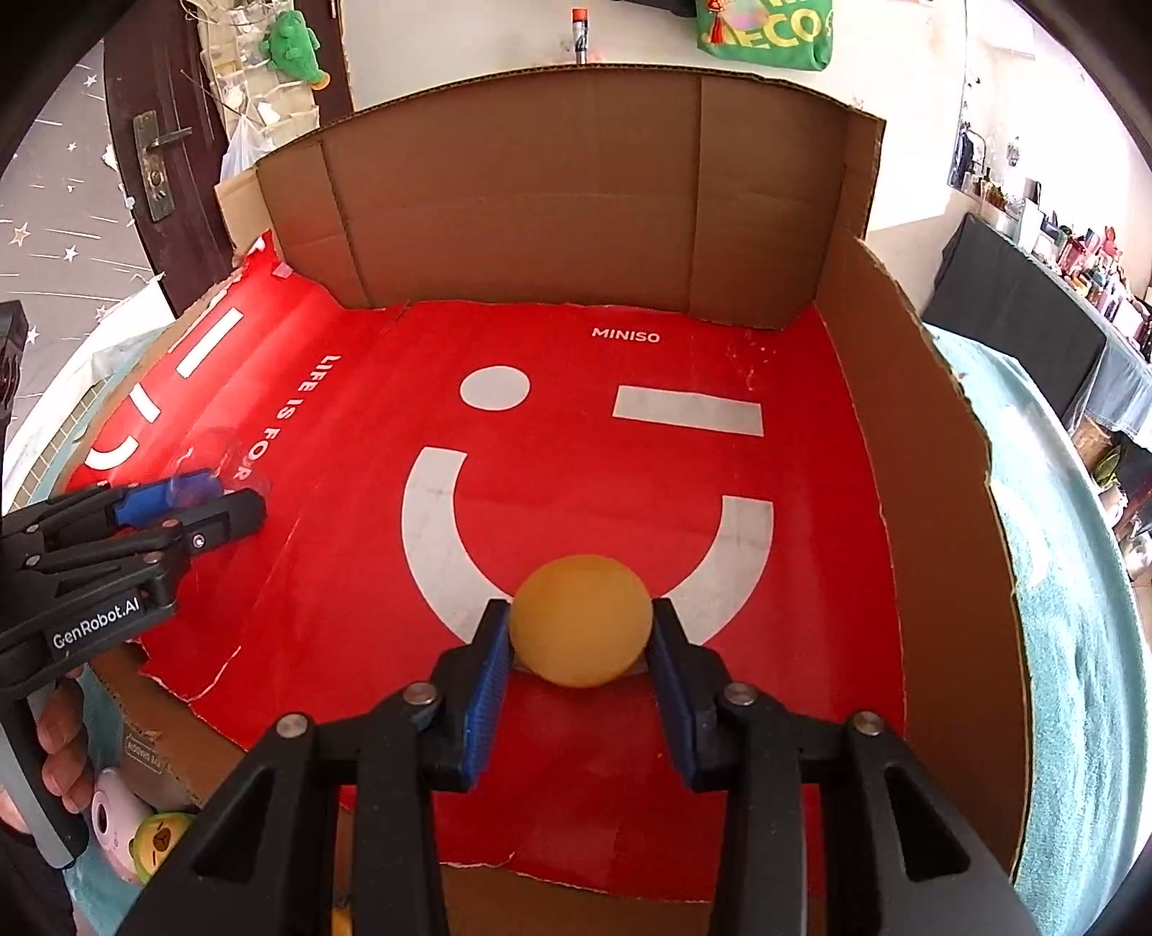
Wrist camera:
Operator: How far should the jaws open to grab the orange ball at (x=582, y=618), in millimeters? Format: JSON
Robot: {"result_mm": 37}
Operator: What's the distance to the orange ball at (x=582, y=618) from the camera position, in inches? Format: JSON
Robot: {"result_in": 4.3}
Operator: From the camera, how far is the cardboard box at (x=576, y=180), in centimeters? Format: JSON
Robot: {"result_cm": 17.5}
